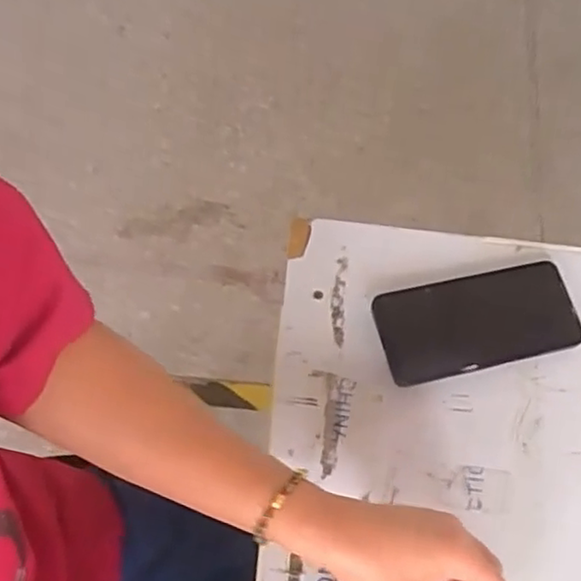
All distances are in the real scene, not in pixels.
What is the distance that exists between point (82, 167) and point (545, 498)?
1313 mm

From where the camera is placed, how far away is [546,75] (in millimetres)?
1874

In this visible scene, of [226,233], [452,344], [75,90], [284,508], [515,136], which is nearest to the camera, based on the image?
[284,508]

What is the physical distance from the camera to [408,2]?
6.459 ft

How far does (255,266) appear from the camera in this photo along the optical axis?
148.2 centimetres

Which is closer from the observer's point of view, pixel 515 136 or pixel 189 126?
pixel 515 136

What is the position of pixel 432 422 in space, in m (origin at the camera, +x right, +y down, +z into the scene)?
(0.112, 0.104, 0.515)

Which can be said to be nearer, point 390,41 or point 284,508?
point 284,508

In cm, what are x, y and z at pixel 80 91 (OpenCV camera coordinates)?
(-49.0, -44.3, 174.1)

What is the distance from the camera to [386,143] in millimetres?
1532

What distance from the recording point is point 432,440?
50.7 cm

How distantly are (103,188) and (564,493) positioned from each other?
1268 mm

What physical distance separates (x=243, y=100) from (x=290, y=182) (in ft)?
0.989

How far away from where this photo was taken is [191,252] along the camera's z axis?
1473 millimetres

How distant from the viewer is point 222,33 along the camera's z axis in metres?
1.858

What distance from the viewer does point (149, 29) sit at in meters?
1.827

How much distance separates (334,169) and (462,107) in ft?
0.943

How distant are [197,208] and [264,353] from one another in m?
0.379

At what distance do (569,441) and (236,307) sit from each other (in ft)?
3.205

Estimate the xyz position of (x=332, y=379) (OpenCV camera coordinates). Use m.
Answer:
(0.034, 0.072, 0.527)

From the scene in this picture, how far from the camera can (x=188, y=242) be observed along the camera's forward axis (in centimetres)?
148.2

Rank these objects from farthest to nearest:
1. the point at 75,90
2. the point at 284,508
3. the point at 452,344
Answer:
the point at 75,90 > the point at 452,344 > the point at 284,508

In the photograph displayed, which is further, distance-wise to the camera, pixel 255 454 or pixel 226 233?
pixel 226 233
